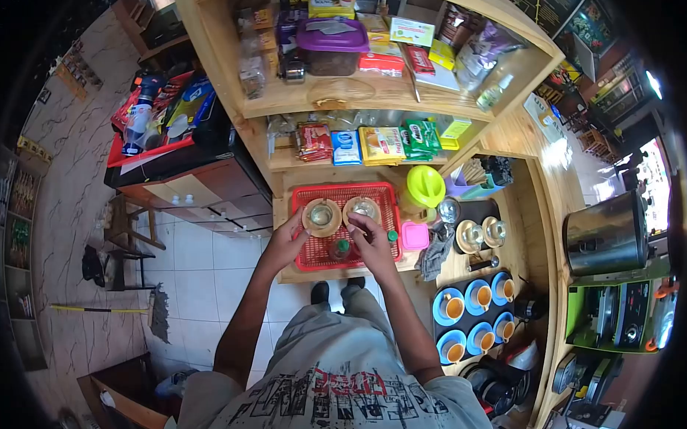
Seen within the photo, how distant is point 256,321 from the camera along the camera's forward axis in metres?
0.403

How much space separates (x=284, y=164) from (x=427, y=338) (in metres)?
0.550

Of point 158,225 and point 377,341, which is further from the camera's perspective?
point 158,225

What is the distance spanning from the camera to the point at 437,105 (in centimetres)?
38.5

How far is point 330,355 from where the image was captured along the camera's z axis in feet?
1.057

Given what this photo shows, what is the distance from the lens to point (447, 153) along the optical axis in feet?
2.047

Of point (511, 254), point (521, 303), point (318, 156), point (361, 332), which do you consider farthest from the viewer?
point (511, 254)

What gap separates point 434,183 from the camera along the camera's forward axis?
0.627 m

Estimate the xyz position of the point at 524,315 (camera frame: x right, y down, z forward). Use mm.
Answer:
(810, 433, 687)

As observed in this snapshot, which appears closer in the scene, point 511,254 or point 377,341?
point 377,341

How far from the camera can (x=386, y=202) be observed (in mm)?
816

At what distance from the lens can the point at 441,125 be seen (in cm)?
54.4

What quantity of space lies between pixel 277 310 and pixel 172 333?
0.971m

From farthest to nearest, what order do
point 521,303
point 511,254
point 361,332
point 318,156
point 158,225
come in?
1. point 158,225
2. point 511,254
3. point 521,303
4. point 318,156
5. point 361,332

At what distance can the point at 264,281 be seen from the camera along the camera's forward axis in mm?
416

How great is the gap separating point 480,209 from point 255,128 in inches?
36.13

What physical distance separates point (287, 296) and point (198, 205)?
3.179 ft

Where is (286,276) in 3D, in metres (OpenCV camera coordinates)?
(-0.199, 0.215, 0.751)

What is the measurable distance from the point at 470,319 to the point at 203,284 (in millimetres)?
1665

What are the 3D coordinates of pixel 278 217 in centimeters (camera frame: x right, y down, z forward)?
(-23.3, 0.8, 79.3)

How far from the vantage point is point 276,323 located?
1.409 m

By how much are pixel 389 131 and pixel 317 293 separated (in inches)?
46.44
